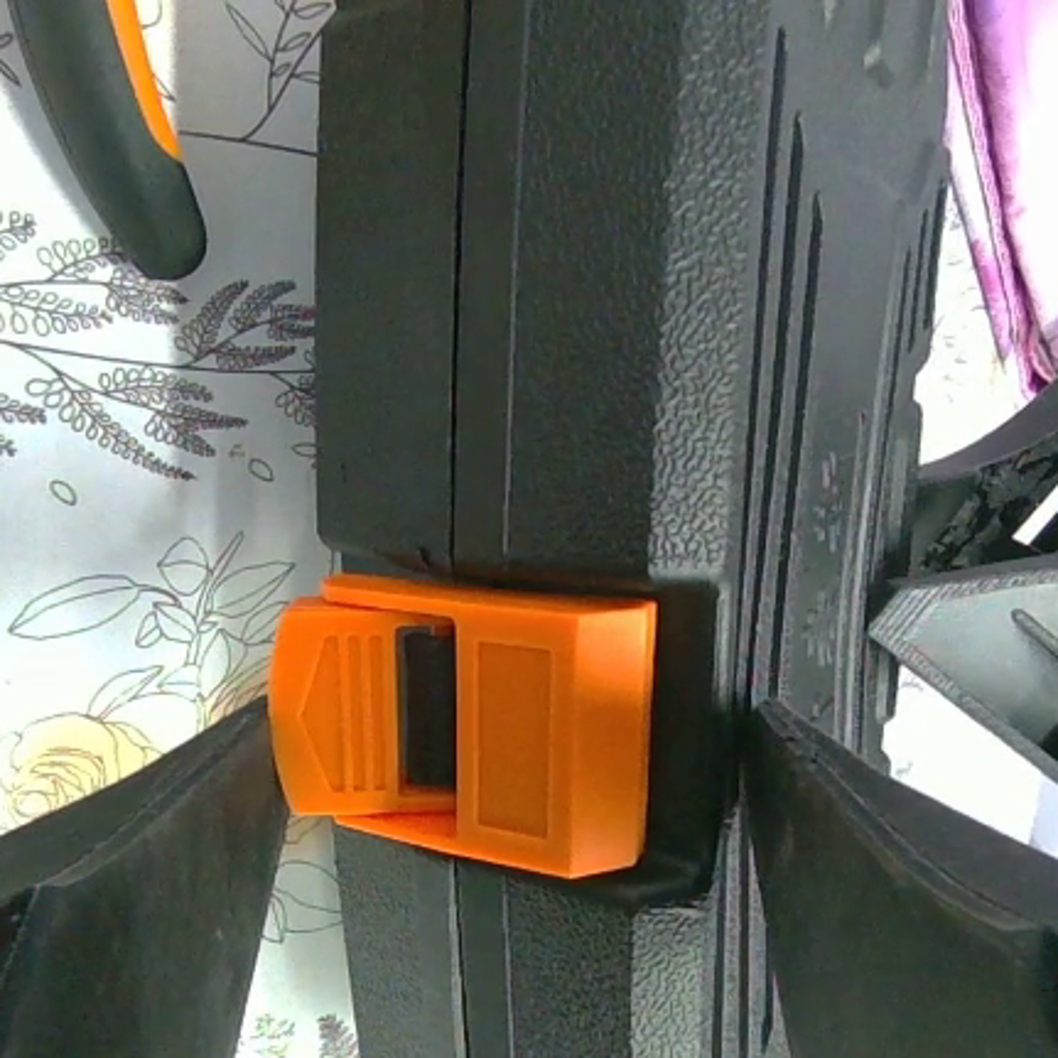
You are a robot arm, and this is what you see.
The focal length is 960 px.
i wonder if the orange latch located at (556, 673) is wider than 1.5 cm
Yep.
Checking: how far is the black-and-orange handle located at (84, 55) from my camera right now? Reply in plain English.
The black-and-orange handle located at (84, 55) appears at a camera distance of 12.4 cm.
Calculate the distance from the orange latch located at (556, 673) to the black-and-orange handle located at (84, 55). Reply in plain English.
The Euclidean distance from the orange latch located at (556, 673) to the black-and-orange handle located at (84, 55) measures 10.2 cm.
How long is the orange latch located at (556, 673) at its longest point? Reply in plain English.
A ruler laid along the orange latch located at (556, 673) would read about 5.2 cm.
